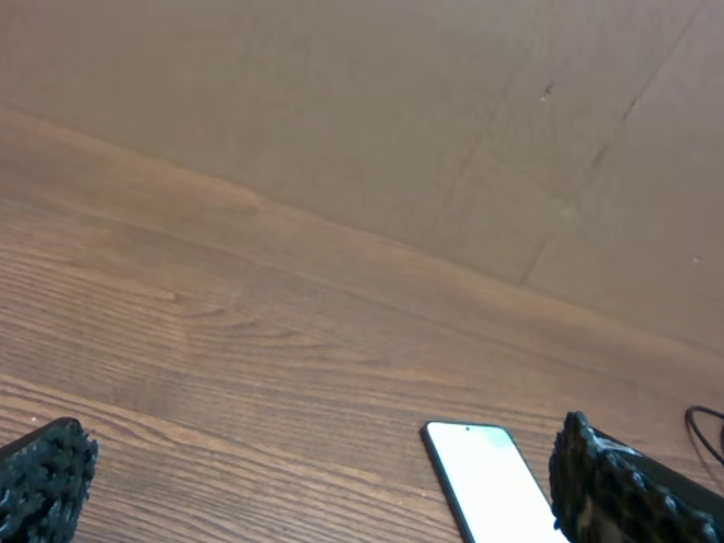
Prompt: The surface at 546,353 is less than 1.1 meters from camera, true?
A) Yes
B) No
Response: A) Yes

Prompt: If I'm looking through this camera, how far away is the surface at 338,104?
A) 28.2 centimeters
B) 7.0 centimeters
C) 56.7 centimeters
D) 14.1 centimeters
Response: C) 56.7 centimeters

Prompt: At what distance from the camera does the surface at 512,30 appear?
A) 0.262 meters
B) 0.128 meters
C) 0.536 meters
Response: C) 0.536 meters

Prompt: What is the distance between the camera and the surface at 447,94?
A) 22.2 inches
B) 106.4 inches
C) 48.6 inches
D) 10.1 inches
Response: A) 22.2 inches

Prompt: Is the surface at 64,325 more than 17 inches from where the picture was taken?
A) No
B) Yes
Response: A) No

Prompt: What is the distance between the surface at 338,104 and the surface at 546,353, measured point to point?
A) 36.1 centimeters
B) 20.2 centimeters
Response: A) 36.1 centimeters

